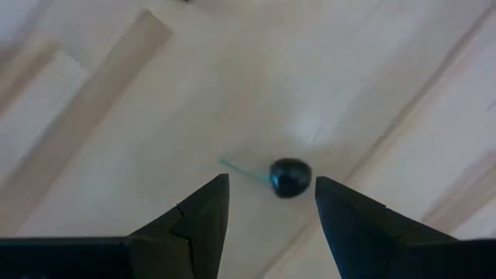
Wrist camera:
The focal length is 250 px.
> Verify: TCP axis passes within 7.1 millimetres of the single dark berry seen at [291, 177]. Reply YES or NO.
NO
